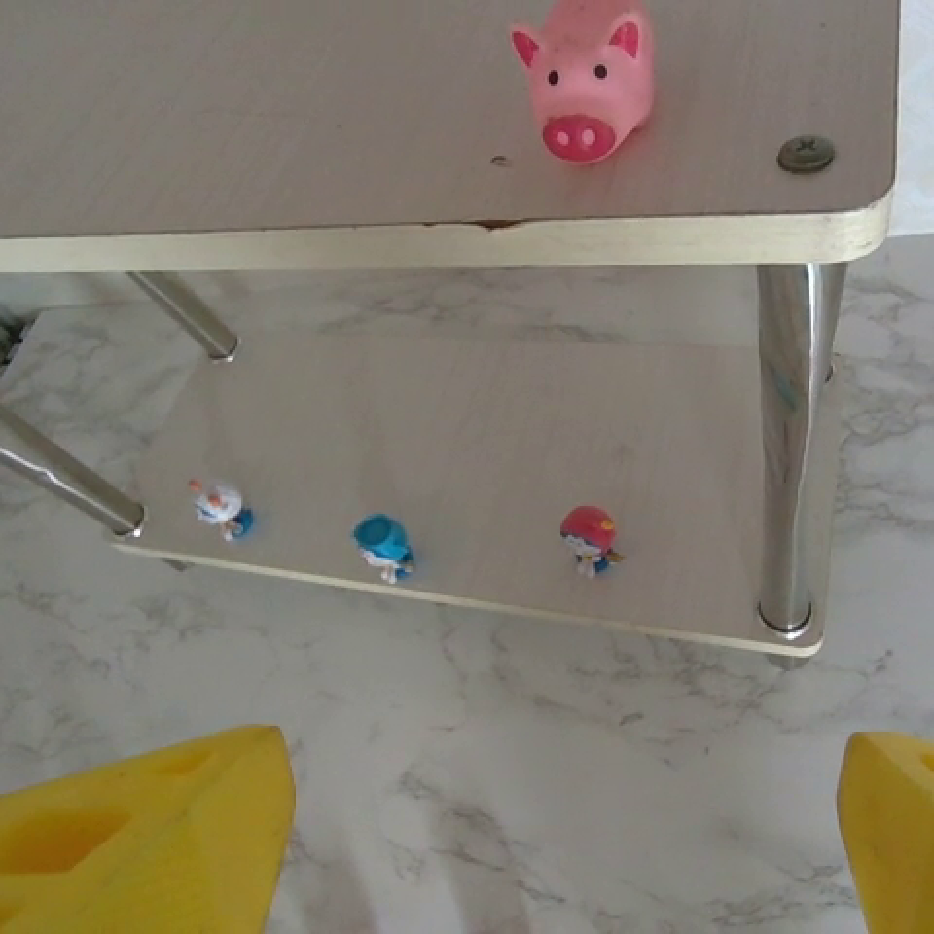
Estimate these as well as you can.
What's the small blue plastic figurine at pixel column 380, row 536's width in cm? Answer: The span of the small blue plastic figurine at pixel column 380, row 536 from edge to edge is 2.8 centimetres.
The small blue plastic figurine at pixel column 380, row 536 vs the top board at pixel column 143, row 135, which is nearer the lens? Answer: Between the small blue plastic figurine at pixel column 380, row 536 and the top board at pixel column 143, row 135, the one that comes first in depth is the top board.
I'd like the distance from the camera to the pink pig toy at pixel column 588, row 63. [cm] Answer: Along the camera's viewing axis, the pink pig toy at pixel column 588, row 63 is 17.5 centimetres out.
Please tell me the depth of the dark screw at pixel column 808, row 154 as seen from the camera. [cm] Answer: The dark screw at pixel column 808, row 154 is at a depth of 17.3 centimetres.
